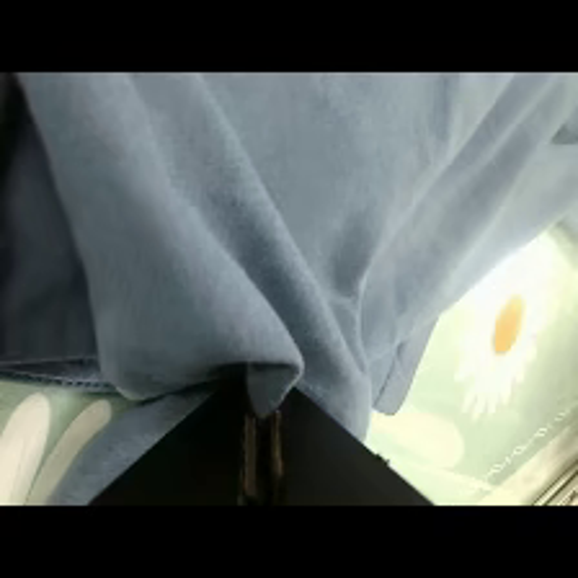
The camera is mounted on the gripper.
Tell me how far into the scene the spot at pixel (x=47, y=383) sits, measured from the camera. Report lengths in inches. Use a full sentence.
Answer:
The spot at pixel (x=47, y=383) is at a depth of 7.0 inches.
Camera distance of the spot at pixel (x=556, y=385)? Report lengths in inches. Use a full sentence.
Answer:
The z-distance from the camera to the spot at pixel (x=556, y=385) is 18.3 inches.
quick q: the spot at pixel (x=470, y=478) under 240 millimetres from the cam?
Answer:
no
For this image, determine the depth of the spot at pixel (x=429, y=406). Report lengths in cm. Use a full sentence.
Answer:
The range from the camera to the spot at pixel (x=429, y=406) is 33.7 centimetres.
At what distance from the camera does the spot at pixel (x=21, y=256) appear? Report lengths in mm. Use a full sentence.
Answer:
Measured from the camera, the spot at pixel (x=21, y=256) is 157 millimetres away.
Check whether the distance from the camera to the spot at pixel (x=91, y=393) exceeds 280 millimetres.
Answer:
no
